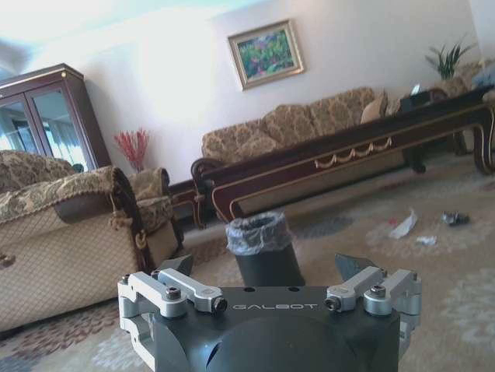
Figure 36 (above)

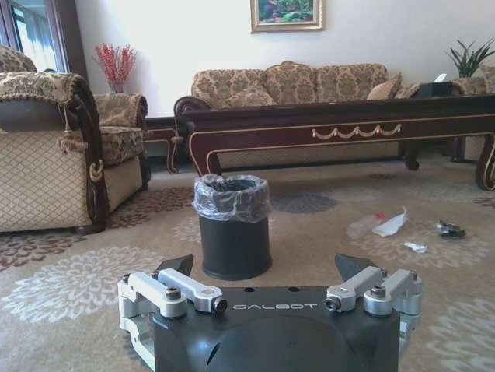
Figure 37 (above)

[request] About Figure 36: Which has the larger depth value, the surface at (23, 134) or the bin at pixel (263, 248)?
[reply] the surface at (23, 134)
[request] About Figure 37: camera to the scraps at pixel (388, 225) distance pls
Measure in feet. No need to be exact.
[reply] 4 feet
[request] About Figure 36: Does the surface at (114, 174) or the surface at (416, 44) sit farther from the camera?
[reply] the surface at (416, 44)
